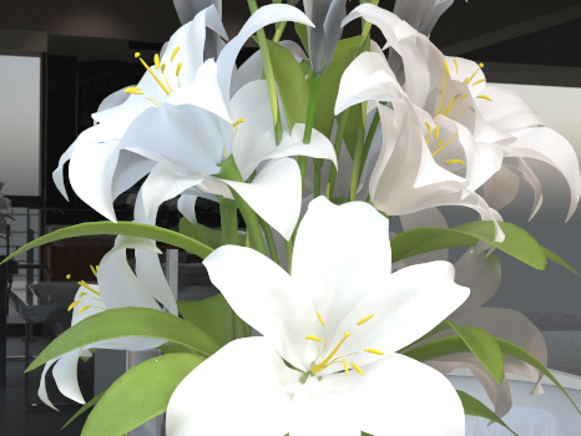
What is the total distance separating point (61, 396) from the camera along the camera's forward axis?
161 inches

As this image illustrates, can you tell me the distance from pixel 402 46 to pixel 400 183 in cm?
13

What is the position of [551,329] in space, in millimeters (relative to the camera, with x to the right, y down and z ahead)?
(1109, 476, 4740)

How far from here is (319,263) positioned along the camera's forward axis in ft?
2.51

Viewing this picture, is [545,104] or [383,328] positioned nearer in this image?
[383,328]

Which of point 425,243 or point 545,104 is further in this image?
point 545,104

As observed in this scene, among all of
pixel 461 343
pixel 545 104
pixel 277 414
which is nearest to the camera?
pixel 277 414

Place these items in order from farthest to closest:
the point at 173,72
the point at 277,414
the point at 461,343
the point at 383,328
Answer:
the point at 461,343, the point at 173,72, the point at 383,328, the point at 277,414

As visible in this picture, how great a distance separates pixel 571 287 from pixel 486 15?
3.94 ft

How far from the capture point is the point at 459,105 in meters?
0.87

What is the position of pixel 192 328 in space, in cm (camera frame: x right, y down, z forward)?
(-7, 8, 84)

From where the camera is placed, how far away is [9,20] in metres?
4.04

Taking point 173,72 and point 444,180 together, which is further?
point 173,72

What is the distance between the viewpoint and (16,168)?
4.04m

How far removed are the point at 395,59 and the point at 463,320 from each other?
0.77ft

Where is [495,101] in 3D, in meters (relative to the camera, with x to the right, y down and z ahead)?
(0.17, -0.09, 0.91)

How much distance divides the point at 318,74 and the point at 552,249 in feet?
13.4

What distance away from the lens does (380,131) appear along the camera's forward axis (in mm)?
1037

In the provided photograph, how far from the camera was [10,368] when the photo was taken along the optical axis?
4.04 metres

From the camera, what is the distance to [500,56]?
15.3ft

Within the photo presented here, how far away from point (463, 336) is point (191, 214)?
0.34 m

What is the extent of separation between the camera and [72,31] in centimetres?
411
